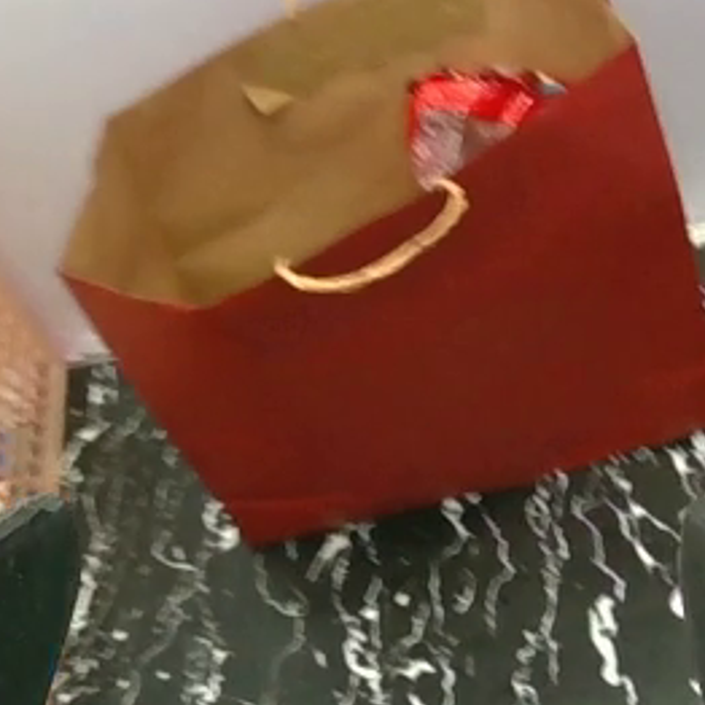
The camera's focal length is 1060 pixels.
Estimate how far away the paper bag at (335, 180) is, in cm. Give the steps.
Real size ≈ 28.1 cm
Opposite edges: (63, 257), (649, 93)
Apparent size = √((649 - 63)² + (257 - 93)²) = 609 px
Distance from the camera = focal length · real size / apparent size = 1060 · 28.1 / 609 = 48.9 cm
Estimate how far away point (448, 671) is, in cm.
59.8
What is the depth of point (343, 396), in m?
0.55
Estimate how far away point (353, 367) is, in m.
0.53
